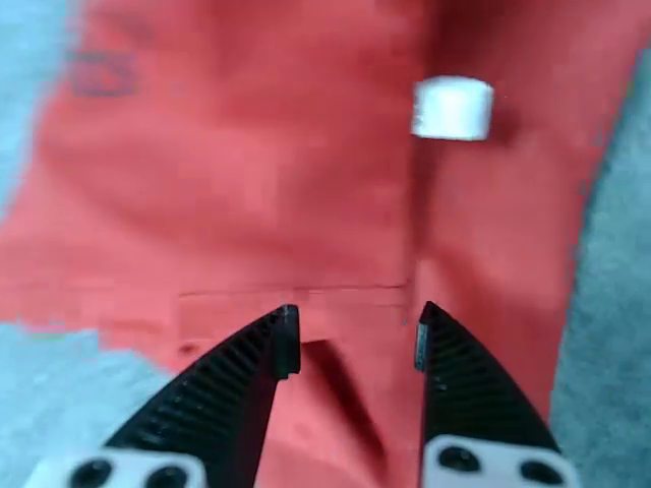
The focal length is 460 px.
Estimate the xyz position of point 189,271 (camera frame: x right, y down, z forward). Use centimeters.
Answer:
(-4.4, 1.1, 16.4)

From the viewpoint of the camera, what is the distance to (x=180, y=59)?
0.156m

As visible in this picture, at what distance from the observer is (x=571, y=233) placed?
0.150 metres

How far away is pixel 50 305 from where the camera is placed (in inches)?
6.79

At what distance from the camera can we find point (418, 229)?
156mm

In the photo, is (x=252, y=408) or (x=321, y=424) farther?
(x=321, y=424)

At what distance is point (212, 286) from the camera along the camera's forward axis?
0.164m

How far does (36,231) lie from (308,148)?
10.4cm

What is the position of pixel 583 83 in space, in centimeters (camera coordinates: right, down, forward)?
(8.3, -4.8, 14.3)

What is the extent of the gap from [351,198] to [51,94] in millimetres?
111

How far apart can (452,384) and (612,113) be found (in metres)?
0.107

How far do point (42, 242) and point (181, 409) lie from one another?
0.368ft

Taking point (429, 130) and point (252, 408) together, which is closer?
point (252, 408)

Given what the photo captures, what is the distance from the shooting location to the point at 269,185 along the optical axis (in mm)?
156

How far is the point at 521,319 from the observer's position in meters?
0.157

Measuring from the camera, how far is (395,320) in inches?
6.27

